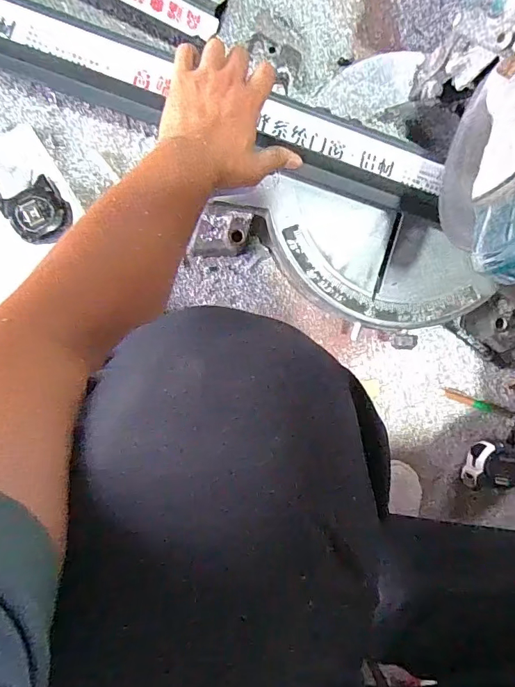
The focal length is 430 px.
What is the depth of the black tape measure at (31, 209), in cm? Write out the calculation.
Opposite edges: (21, 190), (56, 240)
Physical size ≈ 7.5 cm
Size in the image = √((56 - 21)² + (240 - 190)²) = 61 px
Depth = focal length × physical size / size in the image = 430 × 7.5 / 61 = 52.9 cm
